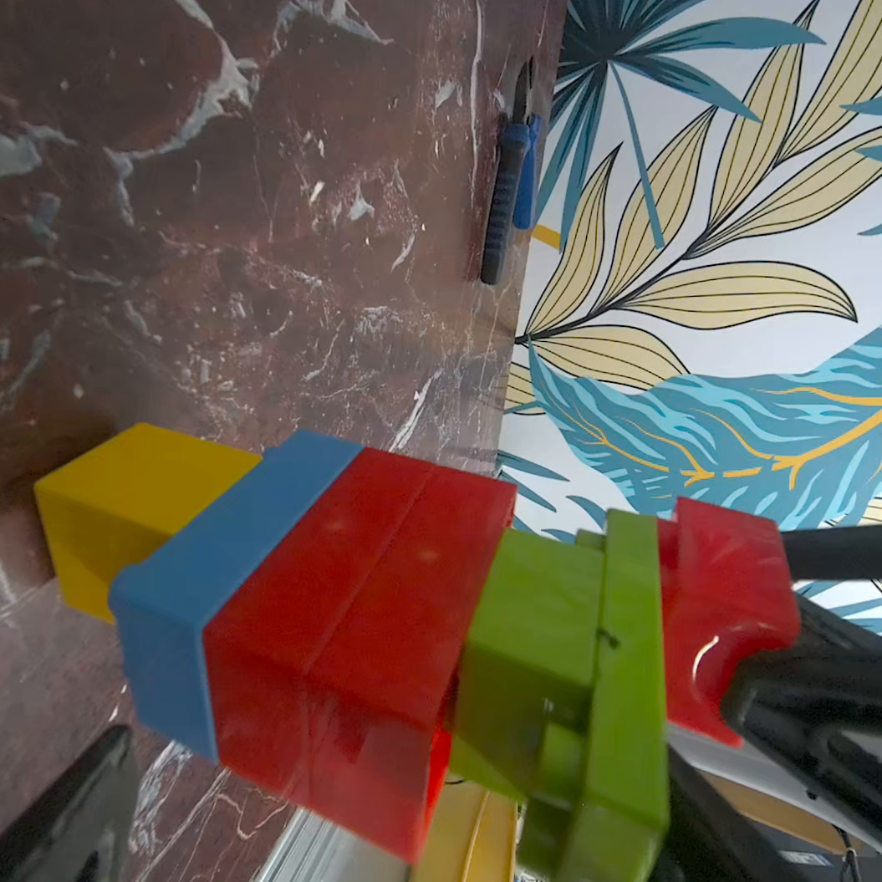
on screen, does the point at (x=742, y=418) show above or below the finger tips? above
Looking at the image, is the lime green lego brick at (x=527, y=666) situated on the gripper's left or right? right
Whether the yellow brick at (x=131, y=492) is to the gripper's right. no
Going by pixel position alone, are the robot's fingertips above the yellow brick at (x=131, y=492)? no
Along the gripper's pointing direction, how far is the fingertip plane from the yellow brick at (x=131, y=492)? 0.040m
